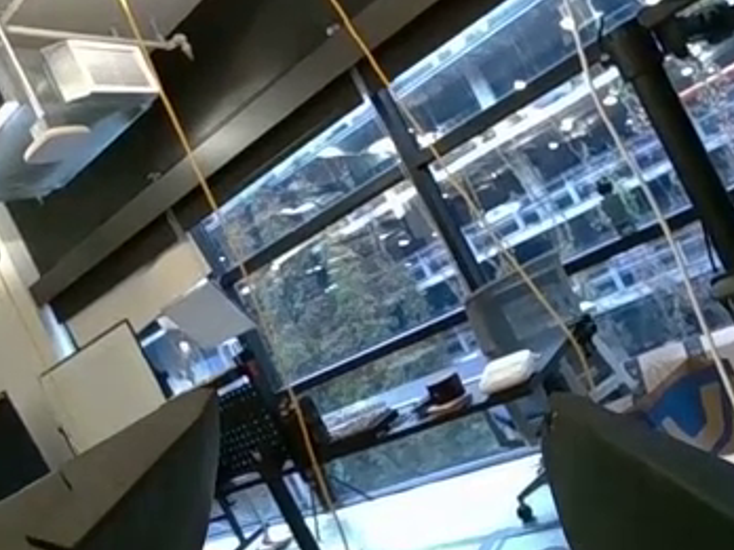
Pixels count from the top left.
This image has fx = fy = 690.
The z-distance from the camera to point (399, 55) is three hundred twenty centimetres.
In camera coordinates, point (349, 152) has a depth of three hundred forty centimetres.
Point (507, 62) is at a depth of three hundred six centimetres.
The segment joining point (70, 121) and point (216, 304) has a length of one hundred thirteen centimetres.
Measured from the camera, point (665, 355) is two hundred eighty-five centimetres away.
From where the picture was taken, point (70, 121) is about three hundred seventeen centimetres away.
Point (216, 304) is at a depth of three hundred forty centimetres.
